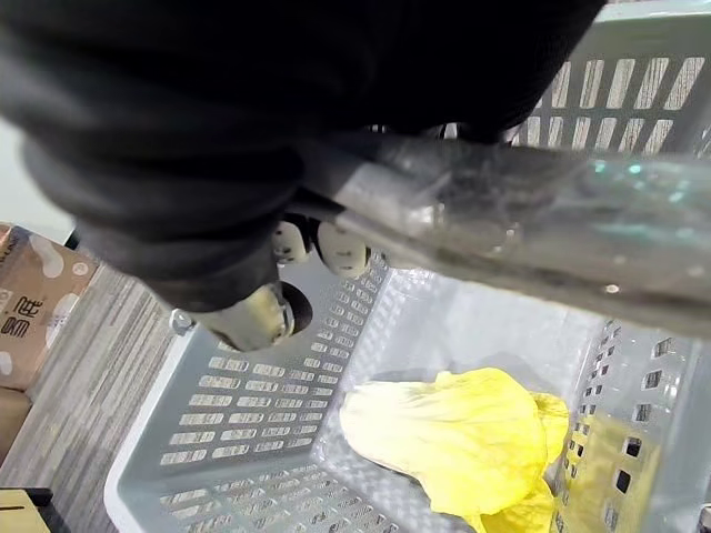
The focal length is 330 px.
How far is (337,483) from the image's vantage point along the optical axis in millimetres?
318

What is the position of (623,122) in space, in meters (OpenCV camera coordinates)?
(0.175, -0.099, 0.210)

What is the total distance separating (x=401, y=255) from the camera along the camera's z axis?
68 millimetres

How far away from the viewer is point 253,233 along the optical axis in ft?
0.220

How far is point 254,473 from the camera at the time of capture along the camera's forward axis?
0.283 metres

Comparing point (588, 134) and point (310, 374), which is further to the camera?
point (310, 374)

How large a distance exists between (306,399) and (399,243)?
0.301 meters

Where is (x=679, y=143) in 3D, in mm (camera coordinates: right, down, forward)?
(202, -83, 200)

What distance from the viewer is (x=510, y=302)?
33.0 cm

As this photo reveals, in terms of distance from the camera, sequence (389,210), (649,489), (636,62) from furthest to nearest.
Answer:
(636,62), (649,489), (389,210)

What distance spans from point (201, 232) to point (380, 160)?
0.036 m

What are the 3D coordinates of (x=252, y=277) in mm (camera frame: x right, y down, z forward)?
(-22, -1, 77)

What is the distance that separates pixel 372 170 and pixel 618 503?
16.9 cm

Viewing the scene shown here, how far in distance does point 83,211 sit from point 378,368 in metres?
0.342

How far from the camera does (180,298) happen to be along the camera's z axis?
0.074 metres

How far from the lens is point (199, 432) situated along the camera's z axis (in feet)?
0.783

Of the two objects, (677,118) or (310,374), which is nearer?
(677,118)

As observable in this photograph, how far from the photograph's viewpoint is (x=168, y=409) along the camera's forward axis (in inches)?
8.50

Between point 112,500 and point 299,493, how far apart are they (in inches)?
5.68

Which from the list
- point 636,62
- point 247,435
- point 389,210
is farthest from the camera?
point 247,435

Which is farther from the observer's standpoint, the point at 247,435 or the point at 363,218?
the point at 247,435

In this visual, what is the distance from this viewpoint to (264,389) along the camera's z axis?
0.927 feet

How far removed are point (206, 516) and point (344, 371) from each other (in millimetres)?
192
